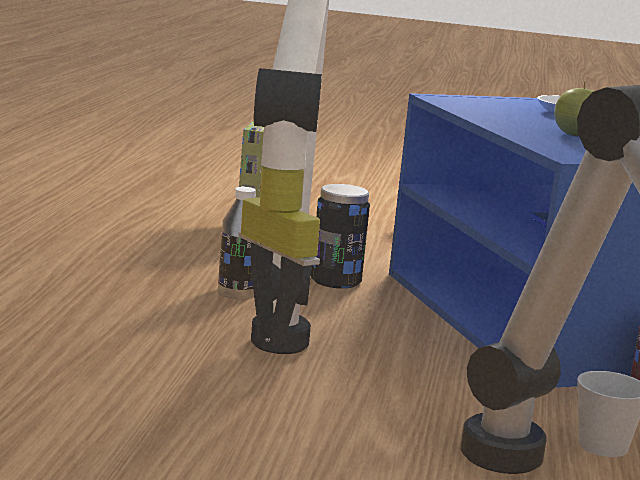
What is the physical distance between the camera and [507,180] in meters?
2.01

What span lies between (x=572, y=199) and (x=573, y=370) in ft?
1.39

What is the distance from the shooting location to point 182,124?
9.985ft

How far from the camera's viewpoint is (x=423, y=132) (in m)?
1.94

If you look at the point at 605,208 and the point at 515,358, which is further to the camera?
the point at 515,358

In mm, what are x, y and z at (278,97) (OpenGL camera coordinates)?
(-42, 146, -1250)

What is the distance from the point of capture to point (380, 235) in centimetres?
222.8

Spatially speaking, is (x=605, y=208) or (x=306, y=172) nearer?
(x=605, y=208)

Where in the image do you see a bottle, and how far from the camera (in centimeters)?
(235, 252), 179.6 centimeters

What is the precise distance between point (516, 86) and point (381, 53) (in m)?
0.71

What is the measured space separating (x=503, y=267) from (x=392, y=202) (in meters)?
0.46

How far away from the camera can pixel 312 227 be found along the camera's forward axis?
1268 mm

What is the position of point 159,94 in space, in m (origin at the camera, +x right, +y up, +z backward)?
(-0.450, 0.408, -3.423)

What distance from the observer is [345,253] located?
74.33 inches

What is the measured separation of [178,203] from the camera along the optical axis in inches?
91.00

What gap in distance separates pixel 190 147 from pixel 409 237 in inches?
37.33

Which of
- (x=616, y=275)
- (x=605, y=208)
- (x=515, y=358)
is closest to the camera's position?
(x=605, y=208)

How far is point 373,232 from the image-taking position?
224.3cm
